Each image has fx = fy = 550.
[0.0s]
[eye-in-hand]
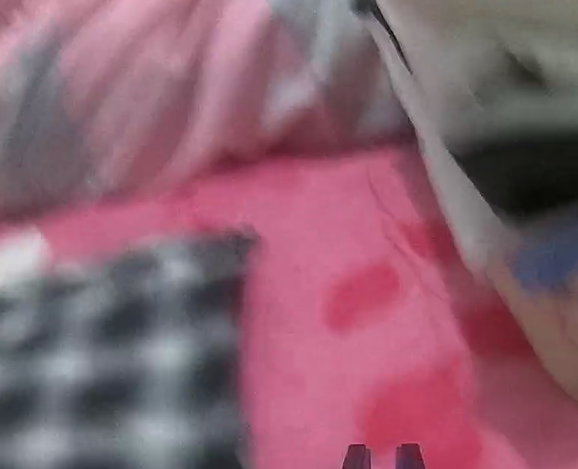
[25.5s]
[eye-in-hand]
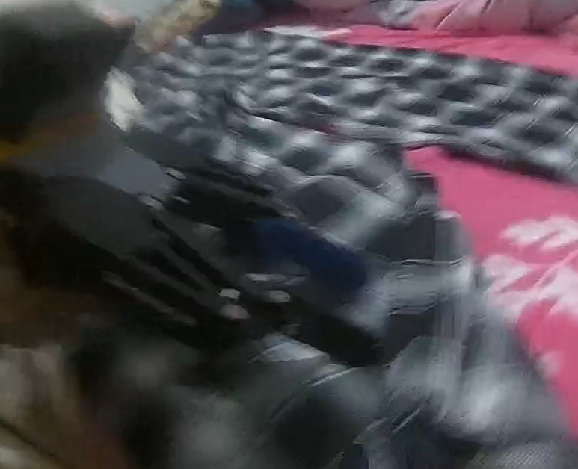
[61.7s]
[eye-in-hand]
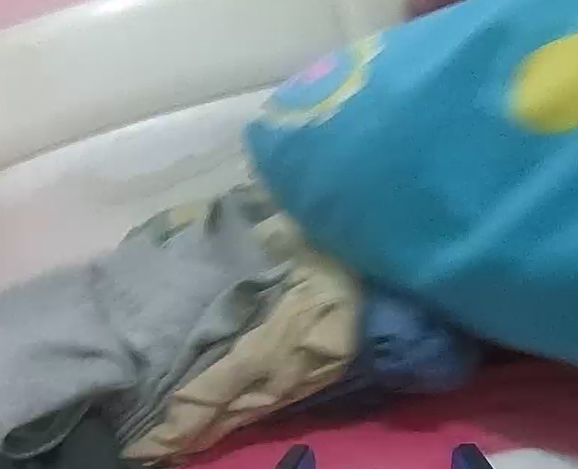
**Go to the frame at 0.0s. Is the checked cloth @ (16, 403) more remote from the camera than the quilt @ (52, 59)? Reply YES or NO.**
NO

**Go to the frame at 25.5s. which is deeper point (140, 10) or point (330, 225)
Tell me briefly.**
The more distant is point (140, 10).

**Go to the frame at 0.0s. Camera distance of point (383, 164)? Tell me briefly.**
Around 40.0 centimetres.

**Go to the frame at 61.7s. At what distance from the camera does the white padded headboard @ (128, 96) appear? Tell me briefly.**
That's 72.8 centimetres.

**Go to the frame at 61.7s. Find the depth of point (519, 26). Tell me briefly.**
That's 24.9 centimetres.

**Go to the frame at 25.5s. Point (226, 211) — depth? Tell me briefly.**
Roughly 26.8 centimetres.

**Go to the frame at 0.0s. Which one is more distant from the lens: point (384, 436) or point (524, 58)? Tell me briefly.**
It would be point (384, 436).

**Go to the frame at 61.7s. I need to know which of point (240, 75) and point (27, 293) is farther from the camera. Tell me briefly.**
Point (240, 75) is farther.

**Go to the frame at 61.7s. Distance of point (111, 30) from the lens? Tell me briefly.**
Point (111, 30) sits about 72.0 centimetres away.

